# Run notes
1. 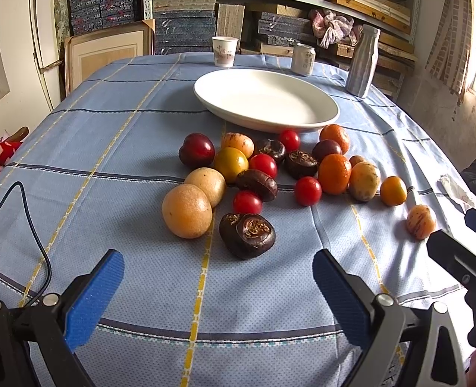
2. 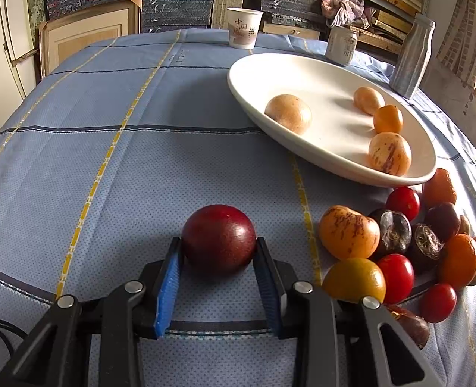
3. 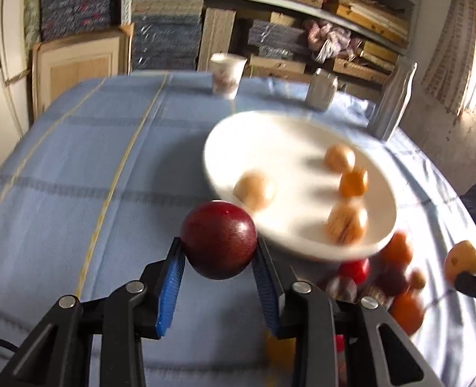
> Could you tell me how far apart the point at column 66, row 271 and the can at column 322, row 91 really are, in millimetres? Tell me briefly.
It comes to 554 millimetres.
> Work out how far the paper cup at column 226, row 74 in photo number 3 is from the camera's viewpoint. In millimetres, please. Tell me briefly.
417 millimetres from the camera.
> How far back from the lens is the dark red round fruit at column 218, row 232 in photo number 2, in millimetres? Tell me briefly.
About 103 millimetres from the camera.
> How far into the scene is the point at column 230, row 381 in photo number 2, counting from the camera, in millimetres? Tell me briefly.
Close to 87 millimetres.
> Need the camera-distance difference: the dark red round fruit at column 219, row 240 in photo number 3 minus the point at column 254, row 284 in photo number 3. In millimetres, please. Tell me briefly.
Something like -86 millimetres.
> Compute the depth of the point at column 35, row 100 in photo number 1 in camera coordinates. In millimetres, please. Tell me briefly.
Roughly 905 millimetres from the viewpoint.
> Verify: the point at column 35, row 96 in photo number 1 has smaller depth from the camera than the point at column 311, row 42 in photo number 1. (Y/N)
Y
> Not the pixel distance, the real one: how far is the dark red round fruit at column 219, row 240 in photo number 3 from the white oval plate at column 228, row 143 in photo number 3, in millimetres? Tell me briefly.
Around 207 millimetres, point to point.
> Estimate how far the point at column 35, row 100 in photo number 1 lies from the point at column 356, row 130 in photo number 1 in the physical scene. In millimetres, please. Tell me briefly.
1606 millimetres or so.
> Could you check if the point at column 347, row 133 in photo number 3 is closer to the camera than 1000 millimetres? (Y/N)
Y
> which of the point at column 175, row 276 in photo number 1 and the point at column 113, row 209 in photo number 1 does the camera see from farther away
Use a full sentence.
The point at column 113, row 209 in photo number 1 is more distant.
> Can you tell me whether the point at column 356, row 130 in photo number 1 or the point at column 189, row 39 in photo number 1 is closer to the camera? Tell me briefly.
It's the point at column 356, row 130 in photo number 1.
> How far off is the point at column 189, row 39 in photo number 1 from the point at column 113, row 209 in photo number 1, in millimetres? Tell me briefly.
approx 1407 millimetres
